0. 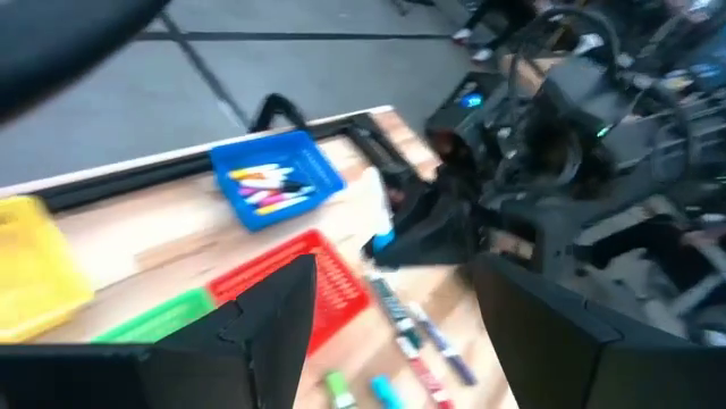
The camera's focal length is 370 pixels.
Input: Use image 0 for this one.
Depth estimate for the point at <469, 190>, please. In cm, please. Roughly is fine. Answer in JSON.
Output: {"value_cm": 29}
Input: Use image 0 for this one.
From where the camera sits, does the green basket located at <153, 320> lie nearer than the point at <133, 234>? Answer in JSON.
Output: {"value": true}
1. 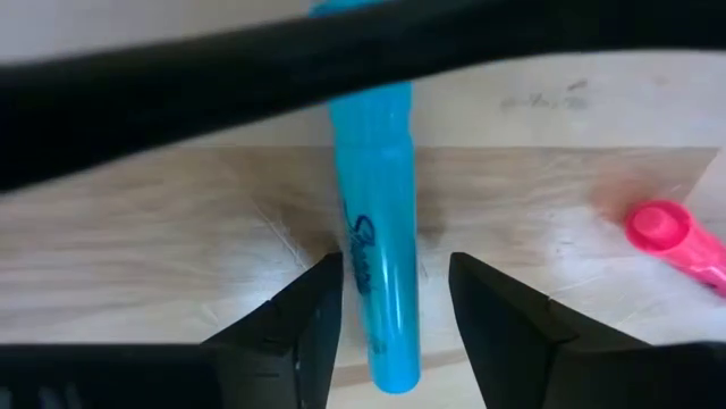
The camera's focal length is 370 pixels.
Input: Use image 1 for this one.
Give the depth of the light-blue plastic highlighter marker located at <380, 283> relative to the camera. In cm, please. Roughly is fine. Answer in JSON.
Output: {"value_cm": 10}
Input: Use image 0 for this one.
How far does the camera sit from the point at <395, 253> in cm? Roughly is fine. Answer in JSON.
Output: {"value_cm": 27}
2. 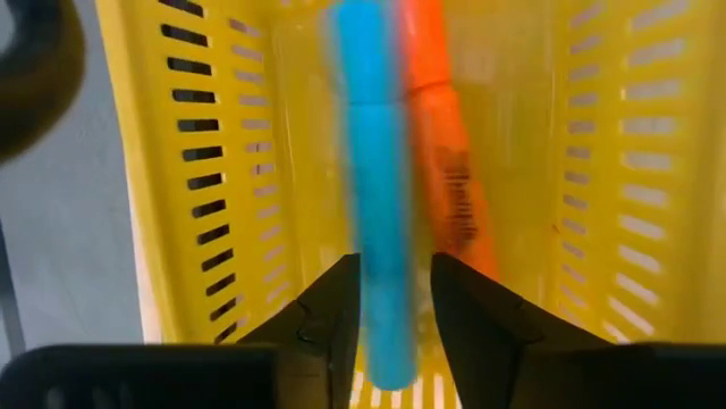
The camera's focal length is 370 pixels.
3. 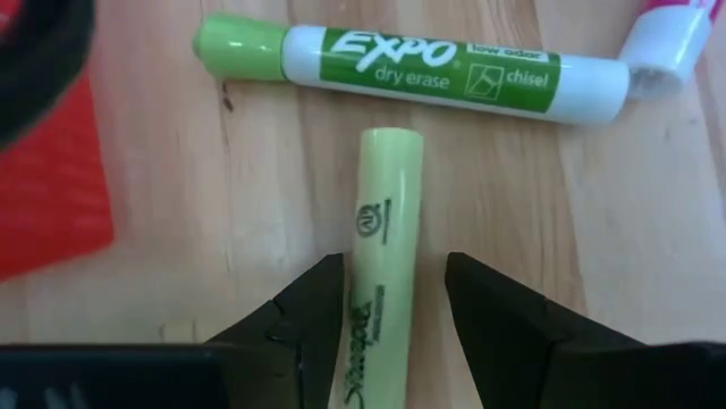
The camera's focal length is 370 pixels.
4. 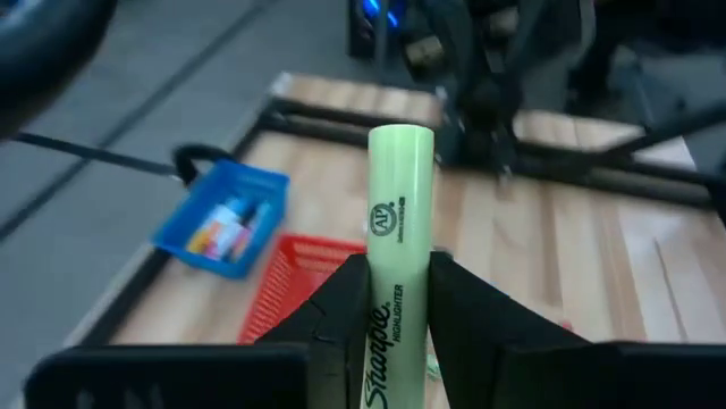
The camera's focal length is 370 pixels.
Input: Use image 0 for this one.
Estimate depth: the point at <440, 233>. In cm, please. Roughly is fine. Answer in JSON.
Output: {"value_cm": 28}
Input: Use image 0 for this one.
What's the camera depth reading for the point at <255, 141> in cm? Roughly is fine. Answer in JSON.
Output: {"value_cm": 49}
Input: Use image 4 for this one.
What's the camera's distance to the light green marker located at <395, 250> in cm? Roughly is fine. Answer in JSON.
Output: {"value_cm": 9}
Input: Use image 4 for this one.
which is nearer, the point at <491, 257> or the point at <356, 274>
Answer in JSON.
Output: {"value": "point at <356, 274>"}
